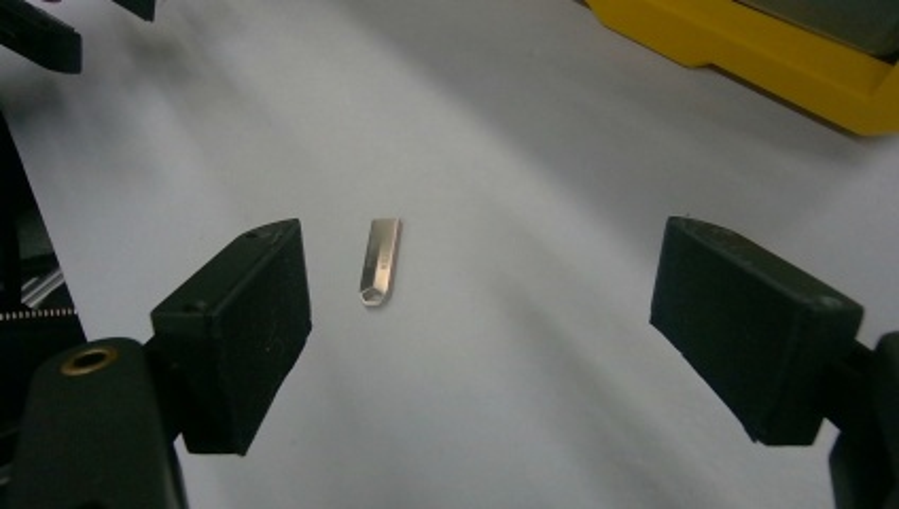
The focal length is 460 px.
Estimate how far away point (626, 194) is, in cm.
17.6
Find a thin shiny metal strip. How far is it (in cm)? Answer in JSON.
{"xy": [378, 268], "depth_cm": 18.8}
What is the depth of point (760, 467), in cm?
12.9
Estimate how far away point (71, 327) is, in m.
0.241
